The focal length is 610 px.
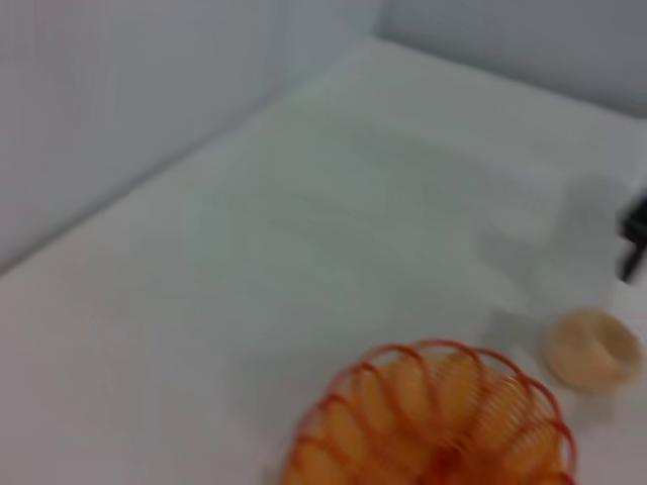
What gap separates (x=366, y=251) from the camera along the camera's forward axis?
0.512m

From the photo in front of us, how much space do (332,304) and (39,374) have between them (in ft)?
0.652

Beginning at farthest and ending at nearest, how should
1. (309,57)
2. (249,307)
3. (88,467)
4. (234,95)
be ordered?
(309,57) → (234,95) → (249,307) → (88,467)

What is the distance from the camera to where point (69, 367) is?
0.380 metres

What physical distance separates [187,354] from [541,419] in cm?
21.7

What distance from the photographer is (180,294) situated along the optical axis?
44.1cm

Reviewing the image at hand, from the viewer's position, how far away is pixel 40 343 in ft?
1.281

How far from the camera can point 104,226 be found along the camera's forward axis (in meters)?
0.485

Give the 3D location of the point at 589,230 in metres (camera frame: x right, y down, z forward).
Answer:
(0.258, -0.013, 0.587)

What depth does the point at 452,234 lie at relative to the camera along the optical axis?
549 millimetres

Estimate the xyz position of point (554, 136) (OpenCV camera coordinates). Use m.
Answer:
(0.282, -0.128, 0.737)

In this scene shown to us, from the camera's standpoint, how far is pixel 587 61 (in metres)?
0.827

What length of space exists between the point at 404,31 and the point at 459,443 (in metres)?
0.710

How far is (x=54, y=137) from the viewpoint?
430 millimetres

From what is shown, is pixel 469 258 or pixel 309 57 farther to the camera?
pixel 309 57

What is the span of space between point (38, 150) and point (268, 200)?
19.3cm

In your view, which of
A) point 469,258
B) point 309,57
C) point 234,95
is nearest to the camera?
point 469,258

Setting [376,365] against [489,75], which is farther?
[489,75]

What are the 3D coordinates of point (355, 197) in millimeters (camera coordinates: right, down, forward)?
(36, -44, 571)

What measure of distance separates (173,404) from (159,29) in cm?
28.7

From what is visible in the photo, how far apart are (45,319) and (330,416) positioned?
20.2cm

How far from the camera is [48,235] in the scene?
0.468 meters

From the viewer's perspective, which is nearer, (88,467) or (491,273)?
(88,467)
